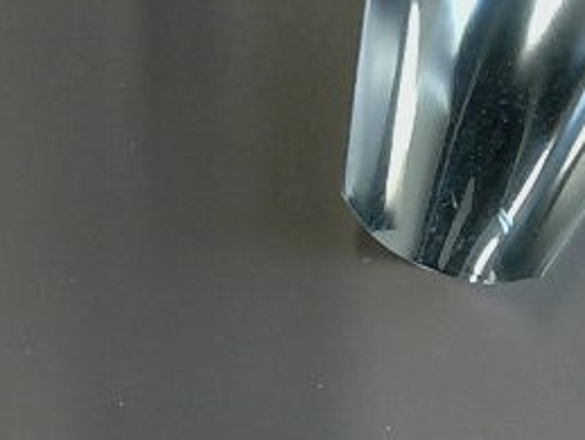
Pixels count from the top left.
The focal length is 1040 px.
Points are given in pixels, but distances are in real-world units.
- distance from point (231, 235) to point (324, 425): 3 inches
- distance from point (197, 7) to point (509, 312): 6 inches
- distance from point (222, 355) to point (68, 113): 4 inches
